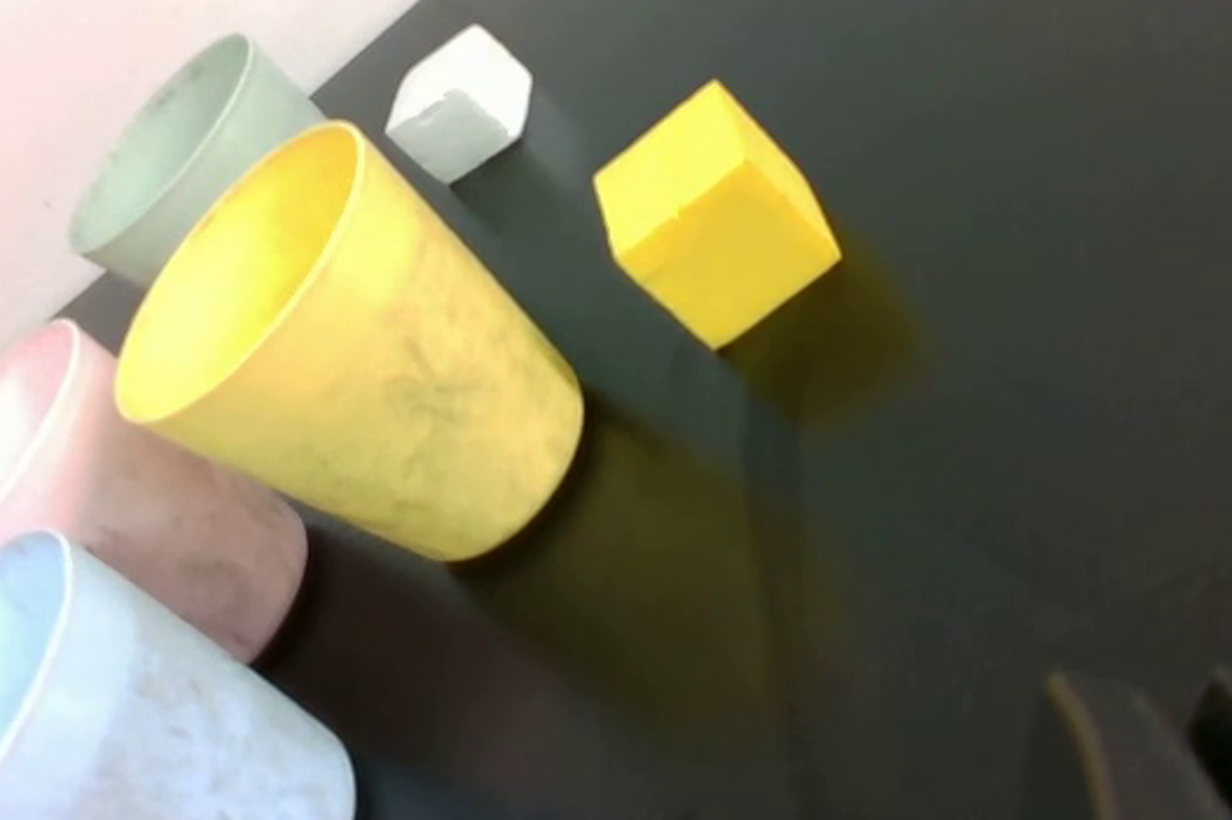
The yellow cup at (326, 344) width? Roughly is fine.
Approximately 0.07 m.
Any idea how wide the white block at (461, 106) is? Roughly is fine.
roughly 0.05 m
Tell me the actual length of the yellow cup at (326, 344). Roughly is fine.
Around 0.10 m, longest side.
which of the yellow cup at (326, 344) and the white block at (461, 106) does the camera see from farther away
The white block sits farther back.
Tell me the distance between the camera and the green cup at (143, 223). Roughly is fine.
Close to 0.38 m.
